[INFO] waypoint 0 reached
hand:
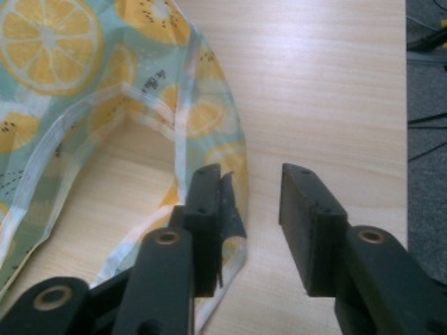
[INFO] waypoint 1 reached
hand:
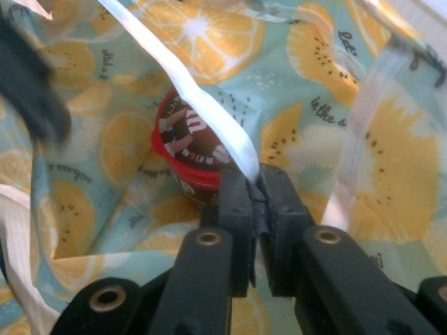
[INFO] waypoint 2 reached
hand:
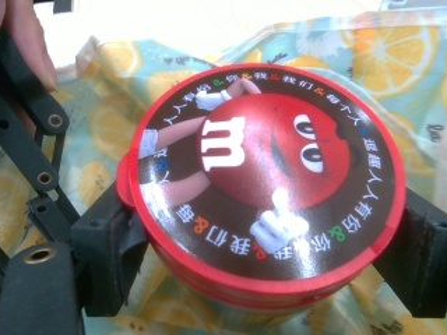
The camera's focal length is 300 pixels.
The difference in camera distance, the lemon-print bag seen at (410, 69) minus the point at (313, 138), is 6 cm.
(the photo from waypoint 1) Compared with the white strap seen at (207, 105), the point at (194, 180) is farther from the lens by 6 cm.
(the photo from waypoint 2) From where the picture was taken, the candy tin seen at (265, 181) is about 6 cm away.
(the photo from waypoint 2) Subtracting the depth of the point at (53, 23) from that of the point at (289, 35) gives -15 cm.
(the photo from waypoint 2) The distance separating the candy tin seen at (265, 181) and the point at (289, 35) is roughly 16 cm.
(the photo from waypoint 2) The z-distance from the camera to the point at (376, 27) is 15 cm.
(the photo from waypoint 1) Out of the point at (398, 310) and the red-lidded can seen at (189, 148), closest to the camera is the point at (398, 310).
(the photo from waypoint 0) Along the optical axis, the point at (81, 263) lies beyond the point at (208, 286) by 10 cm.
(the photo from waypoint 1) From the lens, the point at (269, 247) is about 8 cm away.
